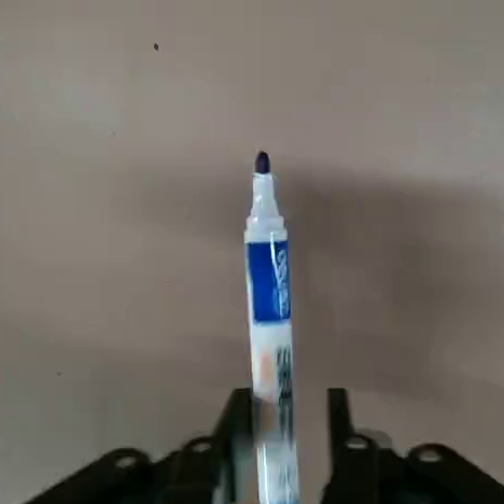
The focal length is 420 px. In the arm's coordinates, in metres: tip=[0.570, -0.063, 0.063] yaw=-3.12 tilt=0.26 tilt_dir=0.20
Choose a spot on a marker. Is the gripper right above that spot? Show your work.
Marker: at (266, 232)
Where the gripper would land: (291, 406)
Gap right in the picture ≈ -0.005 m
Gap up in the picture ≈ 0.066 m
Picture right, in the arm's axes = (cos(yaw), sin(yaw)) = (cos(-3.12), sin(-3.12)) = (-1.000, -0.022)
Picture up, in the arm's axes = (-sin(yaw), cos(yaw)) = (0.022, -1.000)
Move = gap right × picture right + gap up × picture up = -0.005 × (-1.000, -0.022) + 0.066 × (0.022, -1.000) = (0.006, -0.066) m
Target = tip + move = (0.570, -0.063) + (0.006, -0.066) = (0.576, -0.129) m
Length of the move = √(0.006² + (-0.066)²) = 0.066 m
Lined up (within 0.02 m)? 0.066 ≥ 0.02, so no
